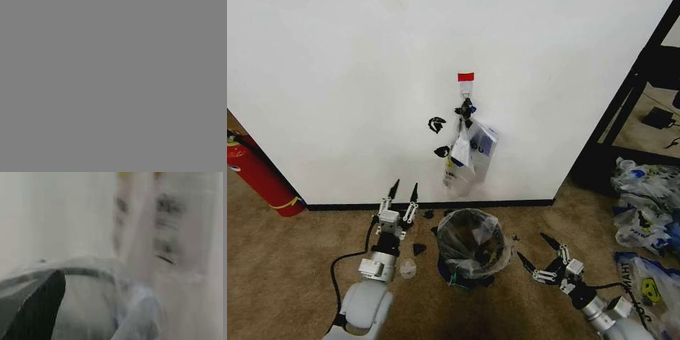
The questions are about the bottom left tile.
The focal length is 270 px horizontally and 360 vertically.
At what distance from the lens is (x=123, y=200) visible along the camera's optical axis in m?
0.52

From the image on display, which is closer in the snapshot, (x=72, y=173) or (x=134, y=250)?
(x=134, y=250)

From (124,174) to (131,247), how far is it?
109mm

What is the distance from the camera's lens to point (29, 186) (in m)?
0.70

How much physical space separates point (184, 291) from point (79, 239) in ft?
0.86

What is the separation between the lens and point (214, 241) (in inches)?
18.82

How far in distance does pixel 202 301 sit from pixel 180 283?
51 mm

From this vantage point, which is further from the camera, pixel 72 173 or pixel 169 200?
pixel 72 173

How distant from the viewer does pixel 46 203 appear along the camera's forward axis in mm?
683

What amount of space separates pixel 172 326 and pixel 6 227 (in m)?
0.50

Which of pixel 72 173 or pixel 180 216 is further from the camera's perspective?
pixel 72 173

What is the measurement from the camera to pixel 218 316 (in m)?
0.51

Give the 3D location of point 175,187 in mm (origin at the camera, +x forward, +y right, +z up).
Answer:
(493, 119, 94)

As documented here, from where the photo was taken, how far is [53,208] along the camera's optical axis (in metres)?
0.67

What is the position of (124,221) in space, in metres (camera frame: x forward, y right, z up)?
(0.527, 0.025, 0.049)

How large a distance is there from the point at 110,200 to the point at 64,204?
12.7cm

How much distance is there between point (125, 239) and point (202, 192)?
155 millimetres

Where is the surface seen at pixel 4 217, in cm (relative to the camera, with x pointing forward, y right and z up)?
(77.9, -28.4, 7.6)

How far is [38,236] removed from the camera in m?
0.73

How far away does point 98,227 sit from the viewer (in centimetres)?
61.4

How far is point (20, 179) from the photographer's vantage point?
711mm
